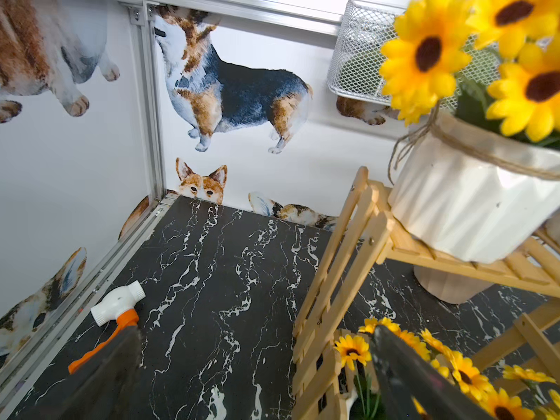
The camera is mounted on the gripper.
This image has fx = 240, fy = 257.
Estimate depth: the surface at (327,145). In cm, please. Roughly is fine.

~56 centimeters

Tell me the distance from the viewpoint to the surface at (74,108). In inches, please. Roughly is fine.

~14 inches

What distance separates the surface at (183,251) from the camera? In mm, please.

~483 millimeters

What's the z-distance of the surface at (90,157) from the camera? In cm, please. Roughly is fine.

~40 centimeters

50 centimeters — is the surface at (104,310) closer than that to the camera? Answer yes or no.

yes

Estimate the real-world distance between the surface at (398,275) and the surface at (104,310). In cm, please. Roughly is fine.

~58 centimeters

